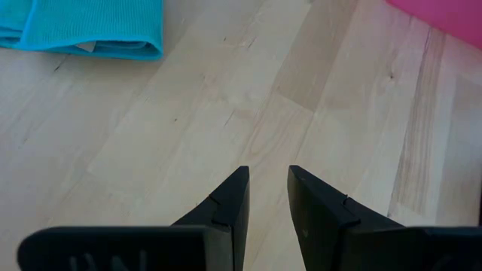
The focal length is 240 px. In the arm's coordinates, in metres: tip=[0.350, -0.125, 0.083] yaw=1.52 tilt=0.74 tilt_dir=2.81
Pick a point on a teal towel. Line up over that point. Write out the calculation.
Teal towel: pixel (44, 25)
Going straight down, the gripper lands at: (229, 201)
Offset right in the picture ≈ -0.151 m
Offset up in the picture ≈ 0.127 m
Picture right, in the arm's axes = (cos(yaw), sin(yaw)) = (cos(1.52), sin(1.52)) = (0.051, 0.999)
Picture up, in the arm's axes = (-sin(yaw), cos(yaw)) = (-0.999, 0.051)
Move = offset right × picture right + offset up × picture up = -0.151 × (0.051, 0.999) + 0.127 × (-0.999, 0.051) = (-0.135, -0.144) m
New position = tip + move = (0.350, -0.125) + (-0.135, -0.144) = (0.215, -0.269) m
Length of the move = √((-0.135)² + (-0.144)²) = 0.197 m
Already lined up (within 0.02 m)? 0.197 ≥ 0.02, so no
